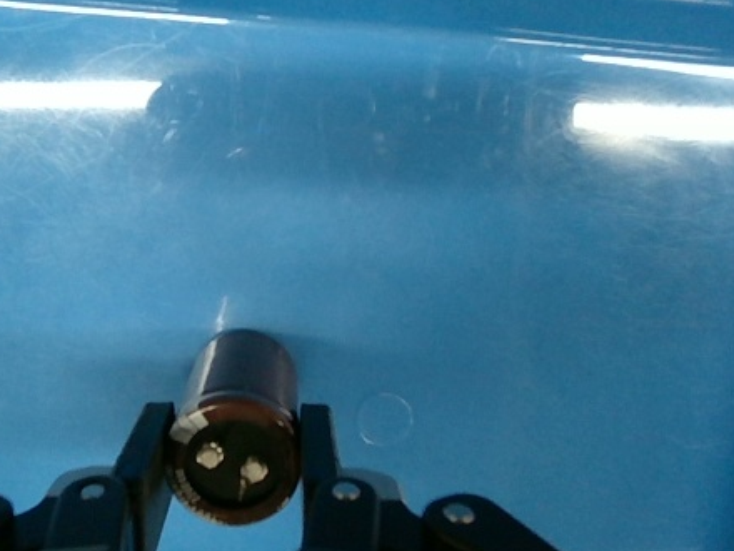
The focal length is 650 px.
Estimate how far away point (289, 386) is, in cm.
16.3
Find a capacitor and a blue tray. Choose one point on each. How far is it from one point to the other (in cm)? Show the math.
Capacitor: at (231, 446), depth ≈ 13.9 cm
Blue tray: at (72, 122), depth ≈ 17.5 cm
Difference across the image ≈ 8.8 cm
Depth difference = 17.5 - 13.9 = 3.6 cm
Straight-line distance = √(difference across the image² + depth difference²) = √(8.8² + 3.6²) = 9.5 cm
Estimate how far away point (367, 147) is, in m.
0.176
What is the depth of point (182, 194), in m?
0.178
